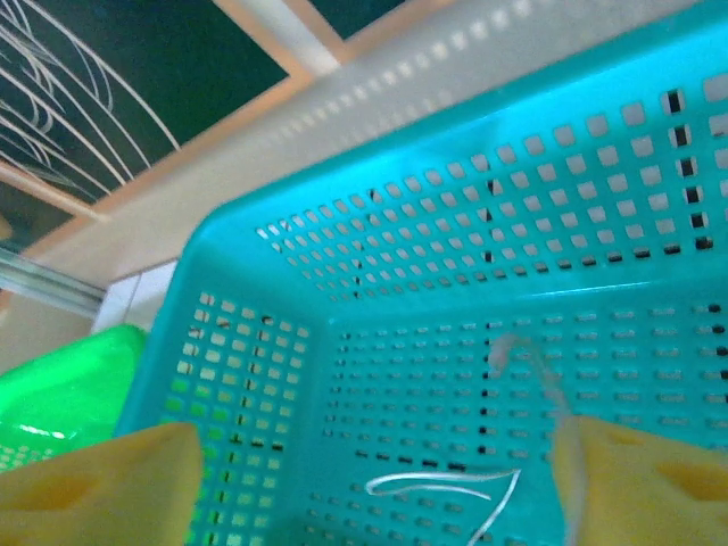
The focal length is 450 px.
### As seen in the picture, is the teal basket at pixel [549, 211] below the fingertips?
no

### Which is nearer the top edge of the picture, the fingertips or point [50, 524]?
the fingertips

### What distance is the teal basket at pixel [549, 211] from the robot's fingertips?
5.3 inches

